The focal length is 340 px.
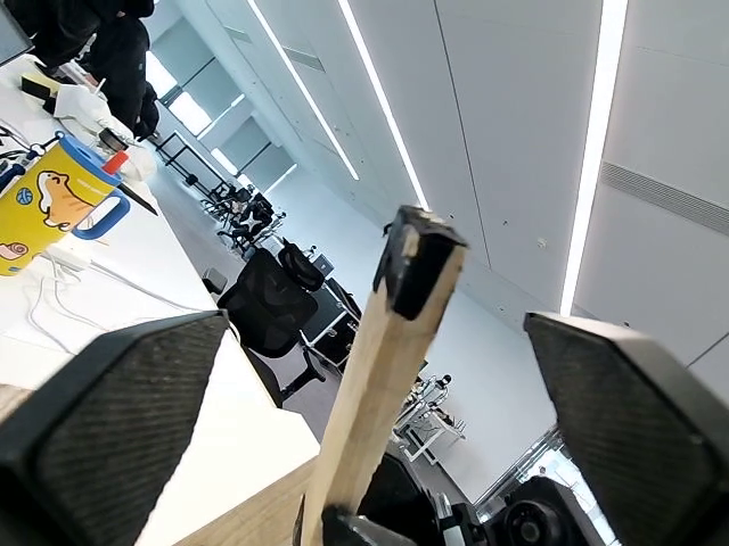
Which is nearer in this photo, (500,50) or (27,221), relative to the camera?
(27,221)

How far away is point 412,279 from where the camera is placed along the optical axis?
7.2 centimetres

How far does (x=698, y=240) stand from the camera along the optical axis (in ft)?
6.478

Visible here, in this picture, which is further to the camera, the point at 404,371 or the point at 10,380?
the point at 10,380

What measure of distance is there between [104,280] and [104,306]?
0.101m

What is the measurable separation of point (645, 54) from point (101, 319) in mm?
2238

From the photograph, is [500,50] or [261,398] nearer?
[261,398]

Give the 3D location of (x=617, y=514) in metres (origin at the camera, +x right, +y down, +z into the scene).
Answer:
(0.043, 0.038, 0.060)

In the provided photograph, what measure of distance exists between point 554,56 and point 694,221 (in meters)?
1.207

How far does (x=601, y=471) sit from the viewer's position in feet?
0.206

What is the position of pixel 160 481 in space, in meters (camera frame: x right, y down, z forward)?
(-0.040, 0.035, 0.065)

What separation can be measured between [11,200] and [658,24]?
7.159 ft

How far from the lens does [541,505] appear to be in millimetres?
199

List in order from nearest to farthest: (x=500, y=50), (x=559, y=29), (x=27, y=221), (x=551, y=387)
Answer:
(x=551, y=387) < (x=27, y=221) < (x=559, y=29) < (x=500, y=50)

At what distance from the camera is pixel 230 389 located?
731mm

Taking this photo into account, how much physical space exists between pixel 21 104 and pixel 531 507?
5.268 feet

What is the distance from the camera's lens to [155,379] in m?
0.061

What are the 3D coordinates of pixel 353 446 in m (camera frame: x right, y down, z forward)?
(-0.005, 0.041, 0.095)

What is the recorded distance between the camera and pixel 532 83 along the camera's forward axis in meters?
2.117

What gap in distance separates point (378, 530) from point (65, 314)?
62.8cm

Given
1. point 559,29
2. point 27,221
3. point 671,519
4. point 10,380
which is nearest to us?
point 671,519

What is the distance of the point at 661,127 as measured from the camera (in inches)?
67.23

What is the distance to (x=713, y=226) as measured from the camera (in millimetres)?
1863
